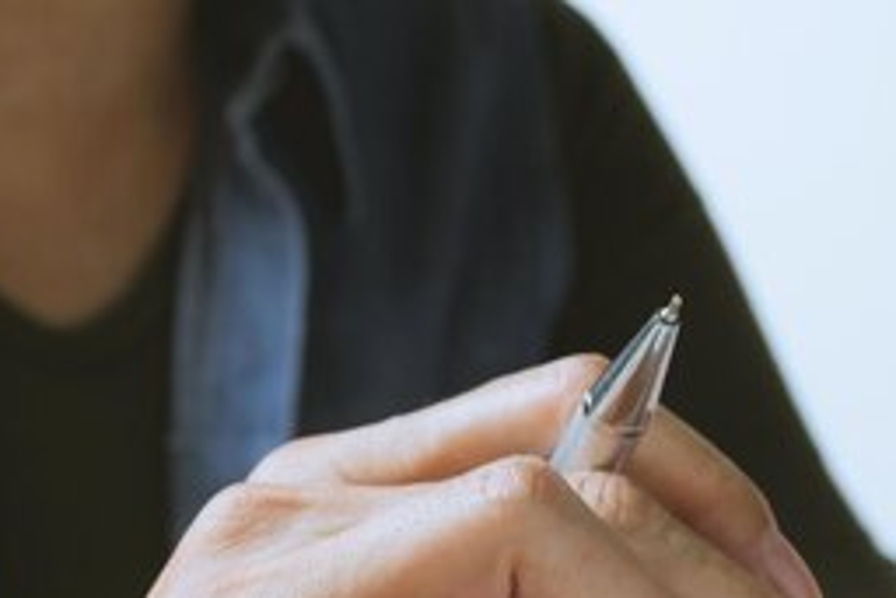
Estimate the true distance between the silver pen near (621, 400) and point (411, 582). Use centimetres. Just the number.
5.7

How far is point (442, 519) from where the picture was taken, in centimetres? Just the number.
61.2

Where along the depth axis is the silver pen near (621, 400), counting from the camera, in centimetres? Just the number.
65.0

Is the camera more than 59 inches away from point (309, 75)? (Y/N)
N

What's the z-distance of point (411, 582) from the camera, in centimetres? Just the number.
61.8

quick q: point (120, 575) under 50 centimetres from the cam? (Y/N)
N

